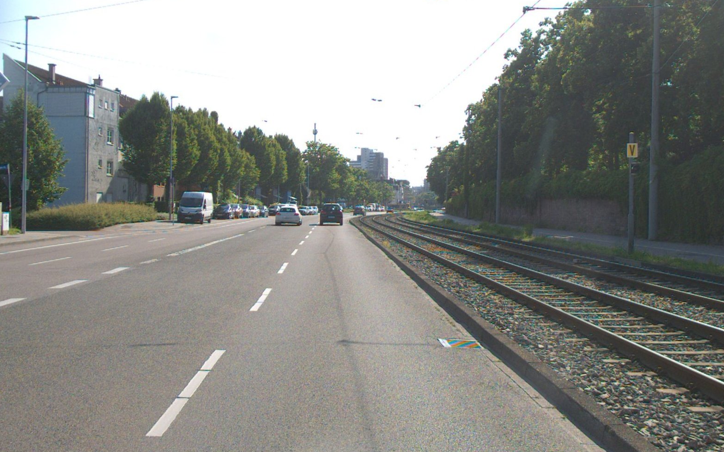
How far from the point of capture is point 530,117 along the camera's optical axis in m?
55.1

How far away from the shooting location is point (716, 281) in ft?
55.0

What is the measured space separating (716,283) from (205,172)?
223ft

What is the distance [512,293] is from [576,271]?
20.6ft

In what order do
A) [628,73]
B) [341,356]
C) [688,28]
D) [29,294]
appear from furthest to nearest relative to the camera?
[628,73]
[688,28]
[29,294]
[341,356]

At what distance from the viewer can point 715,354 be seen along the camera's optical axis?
8.59m

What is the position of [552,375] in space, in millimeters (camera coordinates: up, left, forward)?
(-1237, -1652, 6565)

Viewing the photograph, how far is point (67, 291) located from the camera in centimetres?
1267

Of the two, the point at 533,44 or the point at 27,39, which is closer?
the point at 27,39

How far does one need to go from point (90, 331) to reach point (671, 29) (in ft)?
101

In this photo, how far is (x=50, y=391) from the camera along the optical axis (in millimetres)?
6098

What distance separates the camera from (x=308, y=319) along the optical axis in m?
10.2

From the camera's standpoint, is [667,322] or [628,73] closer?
[667,322]

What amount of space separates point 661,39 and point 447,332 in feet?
88.8

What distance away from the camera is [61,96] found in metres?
64.8

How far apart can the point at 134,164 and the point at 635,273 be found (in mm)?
52095

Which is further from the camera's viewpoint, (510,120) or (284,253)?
(510,120)

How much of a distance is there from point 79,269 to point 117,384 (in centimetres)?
1190

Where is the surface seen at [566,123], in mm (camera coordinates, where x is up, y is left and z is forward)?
(6690, -13999, 51122)

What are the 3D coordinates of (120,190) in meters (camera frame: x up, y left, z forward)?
(3.25, 23.04, 71.13)

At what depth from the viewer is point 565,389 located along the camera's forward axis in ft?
20.3

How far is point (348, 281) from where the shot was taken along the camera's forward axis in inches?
611

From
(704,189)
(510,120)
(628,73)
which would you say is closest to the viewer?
(704,189)
